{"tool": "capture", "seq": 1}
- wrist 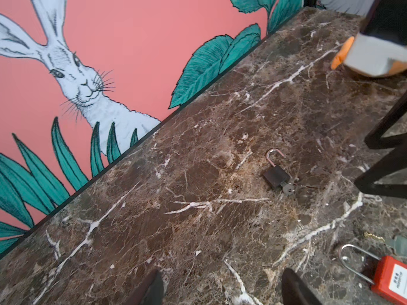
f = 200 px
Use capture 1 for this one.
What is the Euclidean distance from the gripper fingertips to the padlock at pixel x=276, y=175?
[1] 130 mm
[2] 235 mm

2

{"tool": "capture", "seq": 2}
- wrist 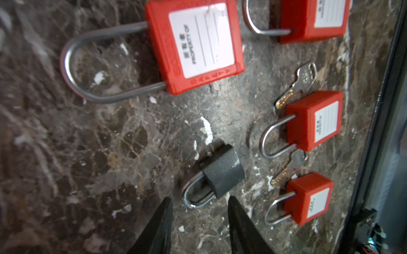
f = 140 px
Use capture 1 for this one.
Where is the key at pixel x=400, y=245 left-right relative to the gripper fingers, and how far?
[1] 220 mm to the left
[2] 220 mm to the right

2

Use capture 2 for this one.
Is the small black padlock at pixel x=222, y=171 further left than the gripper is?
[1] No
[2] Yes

1

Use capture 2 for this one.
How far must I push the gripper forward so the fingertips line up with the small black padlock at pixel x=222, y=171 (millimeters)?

16 mm

